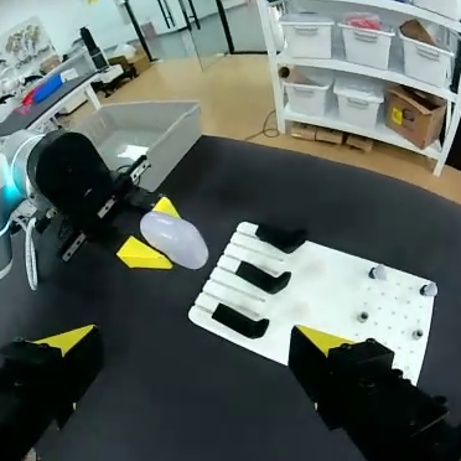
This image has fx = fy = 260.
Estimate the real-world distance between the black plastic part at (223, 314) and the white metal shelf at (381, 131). 160.0 centimeters
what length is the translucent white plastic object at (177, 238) 5.5 centimeters
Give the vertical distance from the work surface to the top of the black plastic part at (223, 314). 4.5 centimeters
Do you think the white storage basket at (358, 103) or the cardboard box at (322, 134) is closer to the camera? The white storage basket
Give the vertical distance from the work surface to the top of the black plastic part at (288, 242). 4.2 centimeters
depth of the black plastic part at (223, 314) 28.0 centimeters
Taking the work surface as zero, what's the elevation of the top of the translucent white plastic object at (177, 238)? 17.5 centimeters
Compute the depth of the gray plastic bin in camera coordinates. 65.9 centimeters
